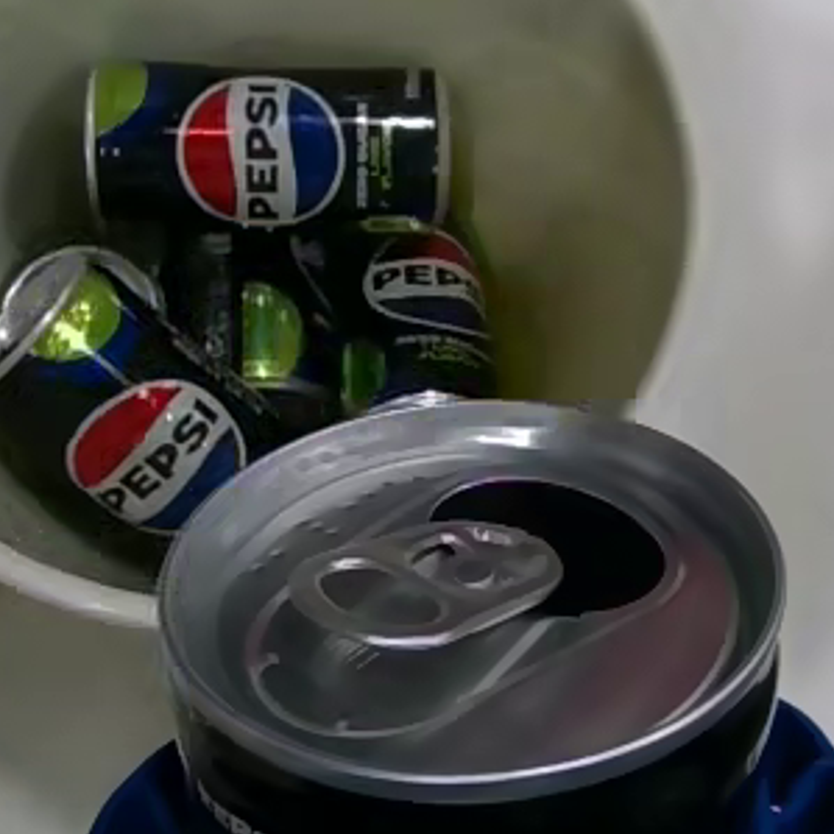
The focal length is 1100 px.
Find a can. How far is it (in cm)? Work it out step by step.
Location: (196, 146)
Edges: (87, 143), (447, 151)
Size in the image = sqrt((447 - 87)^2 + (151 - 143)^2) = 360 px
Actual size: about 10.4 cm
Distance = focal length * actual size / size in the image = 1100 * 10.4 / 360 = 31.8 cm
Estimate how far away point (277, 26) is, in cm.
33.8
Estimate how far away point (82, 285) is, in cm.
28.9
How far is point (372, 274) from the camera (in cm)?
33.4
